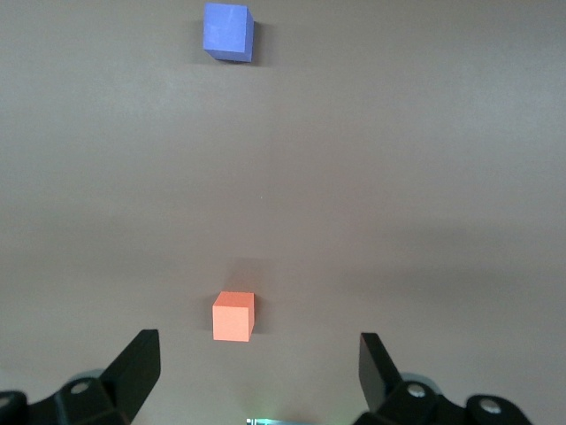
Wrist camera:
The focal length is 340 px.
Operator: Work out how far the gripper fingertips are from the orange block at 233,309.
A: 271 mm B: 173 mm C: 424 mm D: 111 mm
Robot: C
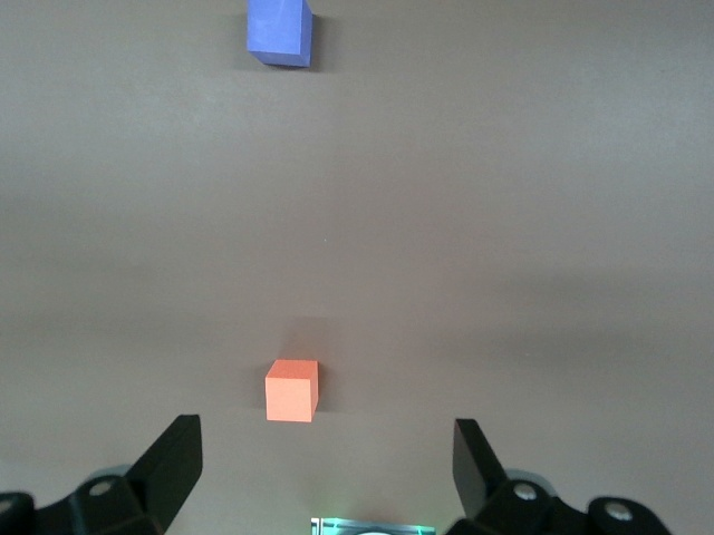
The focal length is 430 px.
Operator: Work out how far the gripper fingertips are from the orange block at 291,379.
A: 697 mm B: 420 mm
Robot: B
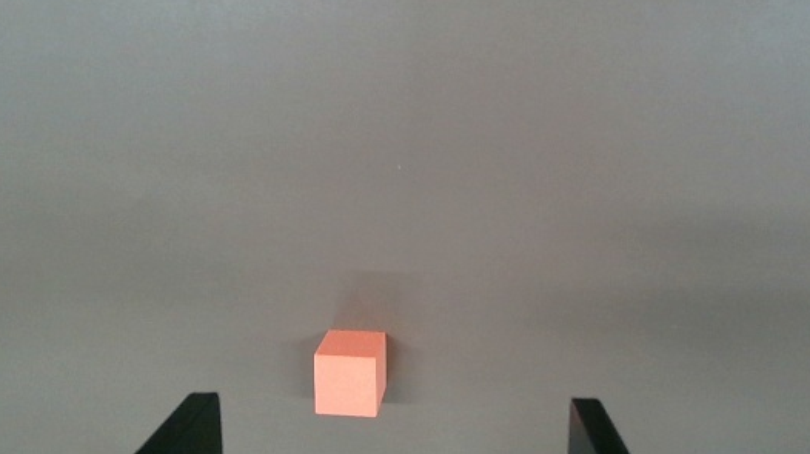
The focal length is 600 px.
Operator: Work out how far the gripper fingertips are from the orange block at 348,362.
A: 92 mm B: 153 mm C: 256 mm D: 426 mm
Robot: D
